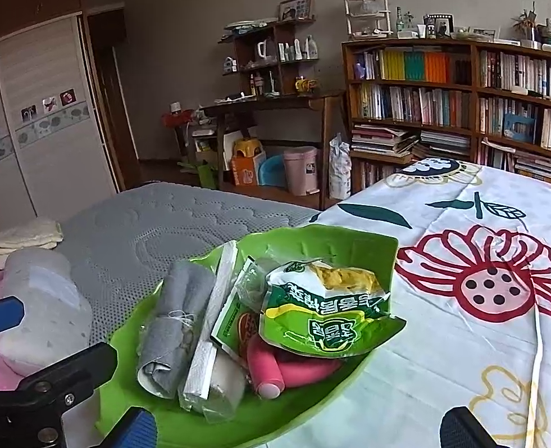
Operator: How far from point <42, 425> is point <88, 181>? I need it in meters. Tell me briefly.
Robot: I'd say 3.31 meters.
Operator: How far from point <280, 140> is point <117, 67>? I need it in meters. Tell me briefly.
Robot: I'd say 3.27 meters.
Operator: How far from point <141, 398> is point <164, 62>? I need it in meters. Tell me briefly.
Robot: I'd say 4.13 meters.
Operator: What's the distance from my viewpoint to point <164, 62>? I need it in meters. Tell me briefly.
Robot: It's about 3.59 meters away.
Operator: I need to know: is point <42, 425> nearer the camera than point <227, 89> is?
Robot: yes
